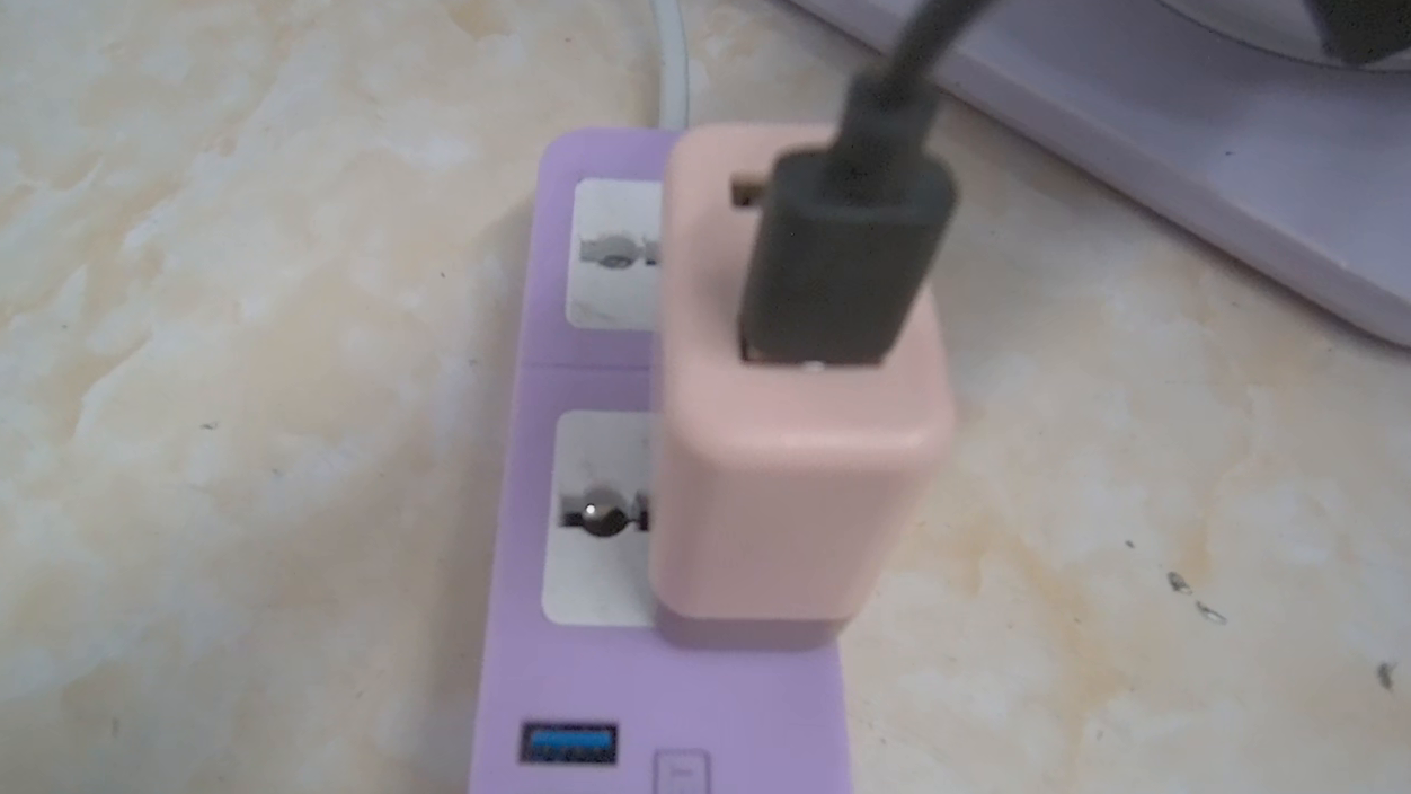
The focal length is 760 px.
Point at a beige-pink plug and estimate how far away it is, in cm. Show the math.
Location: (801, 455)
Edge pixels: (657, 381), (951, 392)
Span in pixels = sqrt((951 - 657)^2 + (392 - 381)^2) = 294 px
Actual span: about 2.6 cm
Distance from the camera = focal length * actual span / span in pixels = 760 * 2.6 / 294 = 6.7 cm
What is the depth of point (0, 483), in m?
0.135
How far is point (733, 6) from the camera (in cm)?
20.0
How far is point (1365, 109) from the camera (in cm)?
17.4
